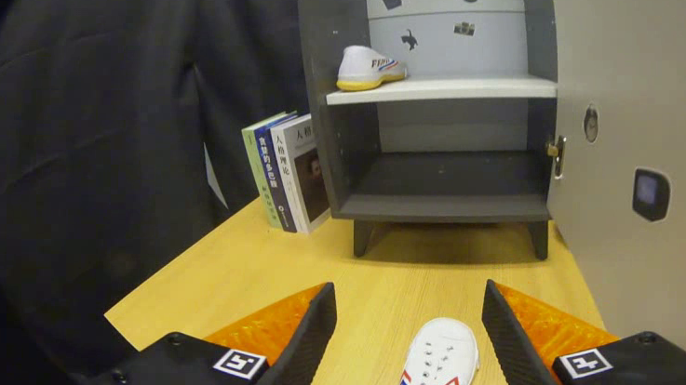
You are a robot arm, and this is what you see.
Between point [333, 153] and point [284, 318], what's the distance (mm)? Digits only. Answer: 387
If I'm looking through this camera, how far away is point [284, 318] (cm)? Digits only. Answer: 11.7
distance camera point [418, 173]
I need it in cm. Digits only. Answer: 59.2
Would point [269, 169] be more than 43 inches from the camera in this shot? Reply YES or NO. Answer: NO
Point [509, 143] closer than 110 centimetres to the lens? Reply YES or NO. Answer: YES
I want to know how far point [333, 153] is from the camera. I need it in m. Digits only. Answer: 0.482
